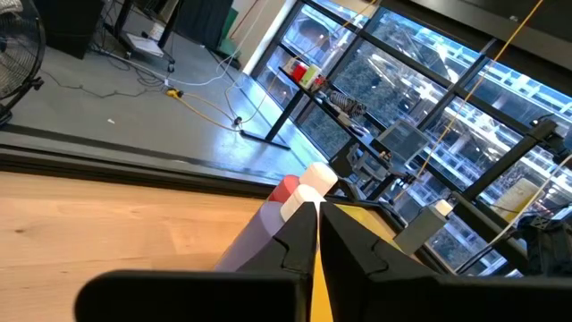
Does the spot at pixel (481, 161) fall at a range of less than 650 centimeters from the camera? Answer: yes
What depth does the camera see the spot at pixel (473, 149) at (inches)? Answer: 123.4 inches
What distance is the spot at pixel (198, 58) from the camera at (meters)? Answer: 4.274 meters
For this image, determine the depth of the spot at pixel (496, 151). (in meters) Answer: 3.007 meters
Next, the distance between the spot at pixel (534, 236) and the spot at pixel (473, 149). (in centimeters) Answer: 281.9 centimeters
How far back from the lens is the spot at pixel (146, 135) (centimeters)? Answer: 196.9 centimeters
